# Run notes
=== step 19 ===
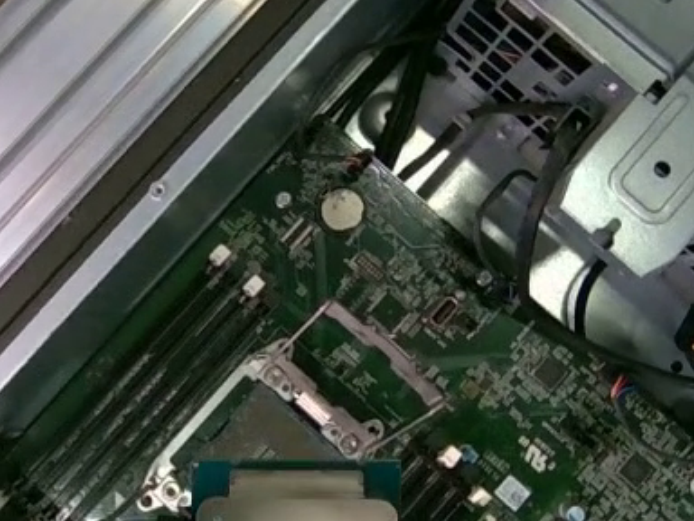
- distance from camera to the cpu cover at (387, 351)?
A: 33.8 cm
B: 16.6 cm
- A
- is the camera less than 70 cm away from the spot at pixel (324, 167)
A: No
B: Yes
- B
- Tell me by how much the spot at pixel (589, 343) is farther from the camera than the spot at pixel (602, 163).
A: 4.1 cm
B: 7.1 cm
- B
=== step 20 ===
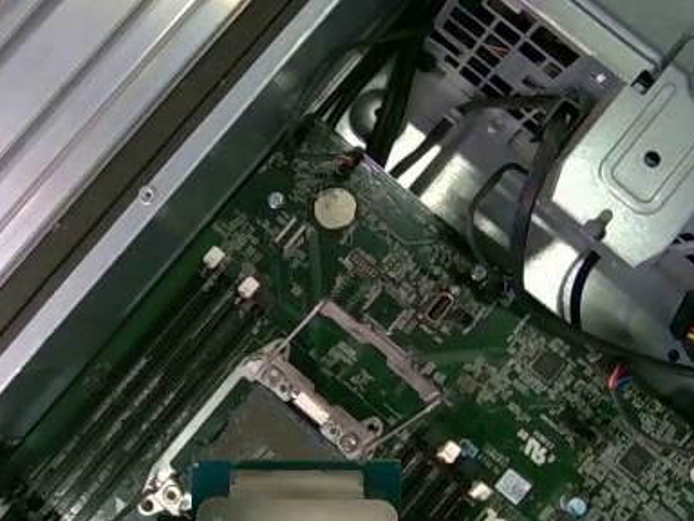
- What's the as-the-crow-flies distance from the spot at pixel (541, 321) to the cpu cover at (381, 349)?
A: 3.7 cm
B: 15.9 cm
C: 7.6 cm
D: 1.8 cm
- C
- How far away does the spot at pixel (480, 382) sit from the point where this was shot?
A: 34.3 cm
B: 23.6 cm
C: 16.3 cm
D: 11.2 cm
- A
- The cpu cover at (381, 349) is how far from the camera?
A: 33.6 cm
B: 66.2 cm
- A
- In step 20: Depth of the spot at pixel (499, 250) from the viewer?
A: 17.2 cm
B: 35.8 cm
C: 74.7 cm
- B
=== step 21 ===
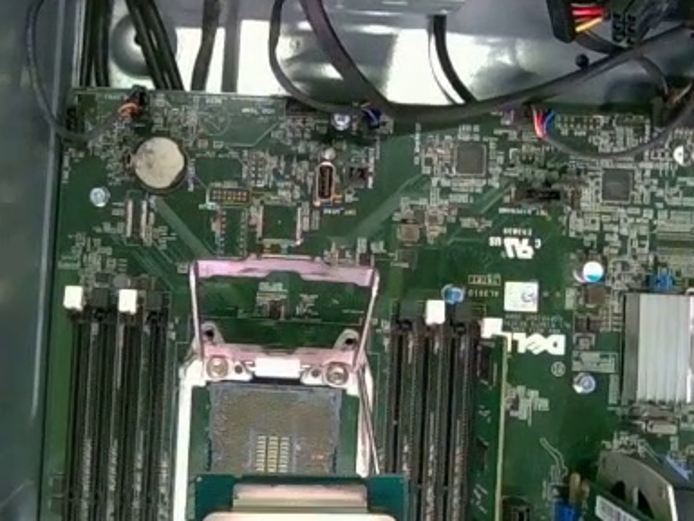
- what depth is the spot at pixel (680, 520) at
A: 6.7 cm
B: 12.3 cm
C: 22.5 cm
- C
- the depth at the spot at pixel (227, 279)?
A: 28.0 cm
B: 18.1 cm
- A
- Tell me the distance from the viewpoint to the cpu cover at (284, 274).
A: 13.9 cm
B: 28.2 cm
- B
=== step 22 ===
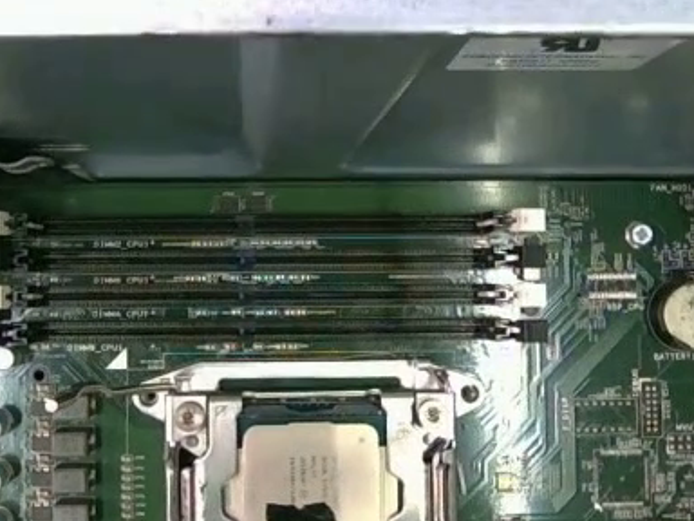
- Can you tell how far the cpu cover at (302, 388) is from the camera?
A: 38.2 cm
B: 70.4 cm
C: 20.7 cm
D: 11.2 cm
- C
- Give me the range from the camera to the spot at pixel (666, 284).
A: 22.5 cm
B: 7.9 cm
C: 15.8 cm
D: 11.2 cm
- A
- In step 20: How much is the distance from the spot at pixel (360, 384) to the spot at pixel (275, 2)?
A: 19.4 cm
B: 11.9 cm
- A
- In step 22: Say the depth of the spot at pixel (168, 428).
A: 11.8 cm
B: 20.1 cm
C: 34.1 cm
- B
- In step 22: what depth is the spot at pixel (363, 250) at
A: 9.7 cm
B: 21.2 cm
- B
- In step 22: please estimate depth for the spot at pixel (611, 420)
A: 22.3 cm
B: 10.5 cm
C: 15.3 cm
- A
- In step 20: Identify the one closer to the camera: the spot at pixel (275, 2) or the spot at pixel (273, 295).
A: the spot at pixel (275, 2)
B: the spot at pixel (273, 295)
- A
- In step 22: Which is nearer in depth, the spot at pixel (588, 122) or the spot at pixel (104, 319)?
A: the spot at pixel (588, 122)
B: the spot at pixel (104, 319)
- A
